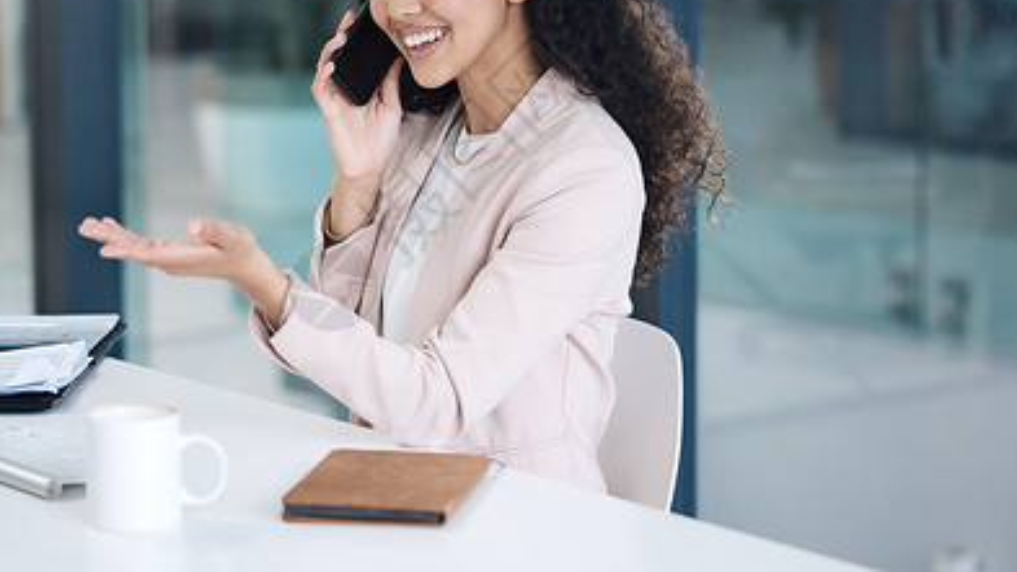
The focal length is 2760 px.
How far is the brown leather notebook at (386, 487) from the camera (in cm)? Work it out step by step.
Opposite edges: (294, 484), (474, 490)
Actual size ≈ 15.3 cm
Apparent size = √((474 − 294)² + (490 − 484)²) = 180 px
Depth = focal length × actual size ÷ apparent size = 2760 × 15.3 ÷ 180 = 234.6 cm
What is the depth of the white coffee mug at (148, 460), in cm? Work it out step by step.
Opposite edges: (86, 466), (228, 466)
Actual size ≈ 11.7 cm
Apparent size = 228 − 86 = 142 px
Depth = focal length × actual size ÷ apparent size = 2760 × 11.7 ÷ 142 = 227.4 cm
